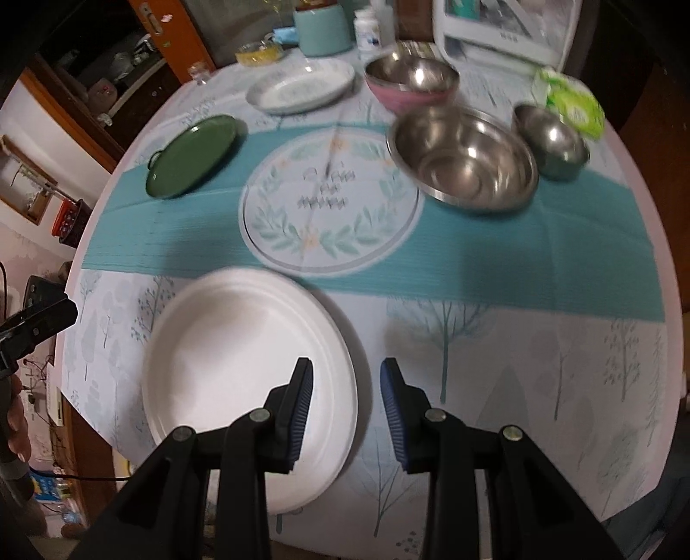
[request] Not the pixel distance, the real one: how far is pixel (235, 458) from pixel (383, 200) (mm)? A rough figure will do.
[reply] 245
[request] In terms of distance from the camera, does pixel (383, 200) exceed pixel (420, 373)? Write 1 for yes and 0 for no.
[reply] 1
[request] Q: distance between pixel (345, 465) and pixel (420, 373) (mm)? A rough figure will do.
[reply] 98
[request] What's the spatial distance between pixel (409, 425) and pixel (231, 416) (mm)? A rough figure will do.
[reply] 195
